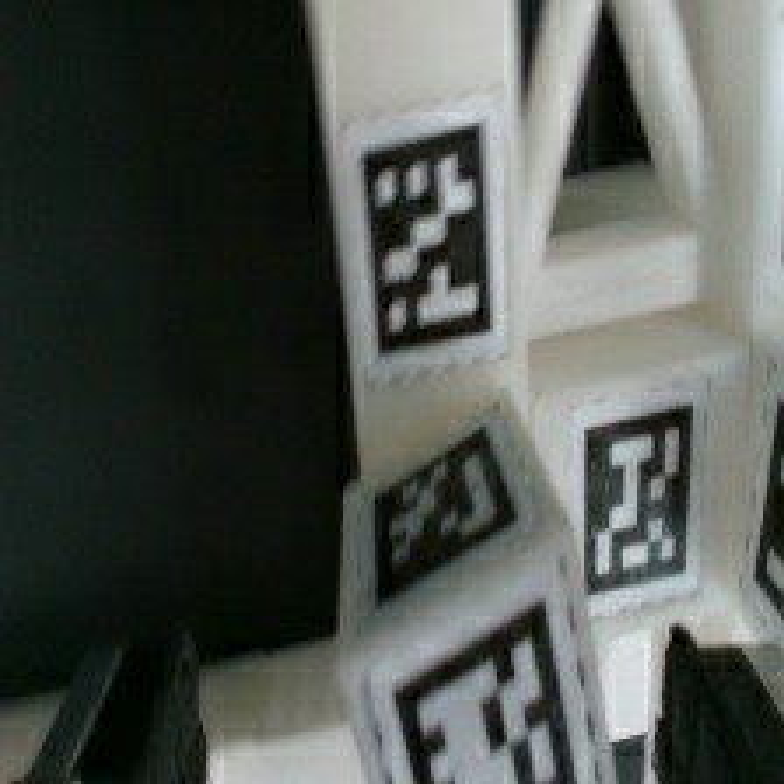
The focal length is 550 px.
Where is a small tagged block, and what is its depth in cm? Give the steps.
Position in the image: (467, 652)
Opposite edges: (339, 632), (577, 590)
Apparent size = √((577 - 339)² + (632 - 590)²) = 242 px
True size ≈ 3.2 cm
Distance = focal length × true size / apparent size = 550 × 3.2 / 242 = 7.3 cm
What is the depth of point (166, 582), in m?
0.21
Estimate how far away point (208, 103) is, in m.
0.18
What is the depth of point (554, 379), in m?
0.10
